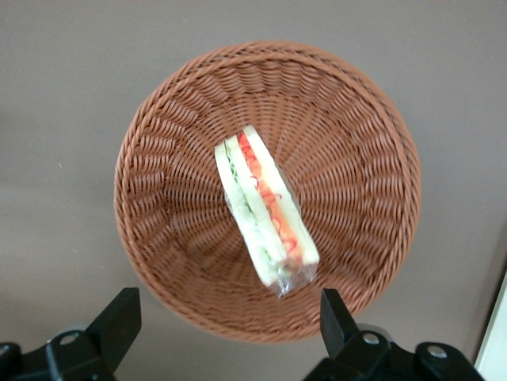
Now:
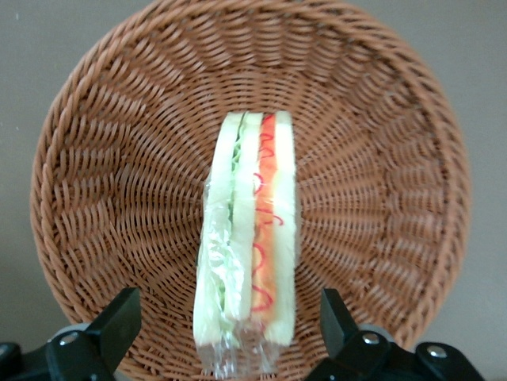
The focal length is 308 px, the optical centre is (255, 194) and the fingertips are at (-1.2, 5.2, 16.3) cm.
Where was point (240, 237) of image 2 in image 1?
[261, 218]
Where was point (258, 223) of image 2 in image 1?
[267, 204]
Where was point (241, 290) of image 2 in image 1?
[276, 246]
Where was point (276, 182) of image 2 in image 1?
[264, 174]
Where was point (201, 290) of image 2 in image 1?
[252, 257]
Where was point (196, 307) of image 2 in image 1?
[253, 267]
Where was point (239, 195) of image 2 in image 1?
[248, 194]
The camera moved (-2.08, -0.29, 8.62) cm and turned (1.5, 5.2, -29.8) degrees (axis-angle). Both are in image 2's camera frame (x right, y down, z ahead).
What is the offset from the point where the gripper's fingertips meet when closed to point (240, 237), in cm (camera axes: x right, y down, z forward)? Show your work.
Match in image 1: (261, 218)
Lens distortion: small
Corrected for the turn = (261, 218) rotated by (-1.5, -5.2, 29.8) degrees = (219, 219)
Parallax in x = 219 − 240 = -21 px
Pixels from centre = 219 − 255 = -36 px
Depth = (focal length × move right − pixels from centre × move ahead) ÷ parallax = (308 × (-2.08) − (-36) × 8.62) ÷ (-21) = (-640.64 − (-310.32)) ÷ (-21) = -330.32 ÷ (-21) = 15.7 cm
Right of the camera = (x − centre x) × depth ÷ focal length = (240 − 255) × 15.7 ÷ 308 = -0.8 cm
Down from the camera = (y − centre y) × depth ÷ focal length = (237 − 194) × 15.7 ÷ 308 = 2.2 cm
From the fingertips = (right, down, depth) − fingertips = (-0.8, 2.2, 15.7) − (-1.2, 5.2, 16.3) = (0.4, -3.0, -0.6) cm
Between the fingers? no
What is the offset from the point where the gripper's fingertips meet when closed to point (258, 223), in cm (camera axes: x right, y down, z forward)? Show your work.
Match in image 1: (267, 204)
Lens distortion: small
Corrected for the turn = (267, 204) rotated by (-1.5, -5.2, 29.8) degrees = (232, 209)
Parallax in x = 232 − 258 = -26 px
Pixels from centre = 232 − 255 = -23 px
Depth = (focal length × move right − pixels from centre × move ahead) ÷ parallax = (308 × (-2.08) − (-23) × 8.62) ÷ (-26) = (-640.64 − (-198.26)) ÷ (-26) = -442.38 ÷ (-26) = 17.0 cm
Right of the camera = (x − centre x) × depth ÷ focal length = (258 − 255) × 17.0 ÷ 308 = 0.2 cm
Down from the camera = (y − centre y) × depth ÷ focal length = (223 − 194) × 17.0 ÷ 308 = 1.6 cm
From the fingertips = (right, down, depth) − fingertips = (0.2, 1.6, 17.0) − (-1.2, 5.2, 16.3) = (1.4, -3.6, 0.7) cm
Between the fingers? no
